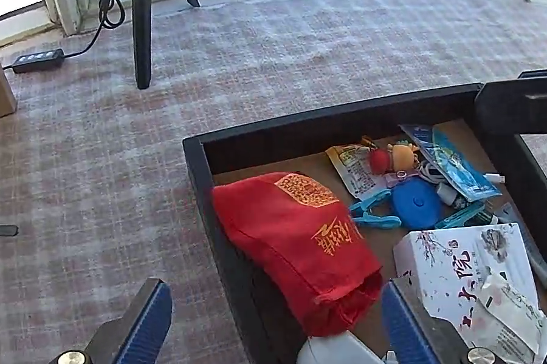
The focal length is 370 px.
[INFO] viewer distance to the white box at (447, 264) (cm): 25
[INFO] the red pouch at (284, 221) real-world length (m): 0.11
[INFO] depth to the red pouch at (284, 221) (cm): 23
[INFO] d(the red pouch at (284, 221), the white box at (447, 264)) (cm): 13
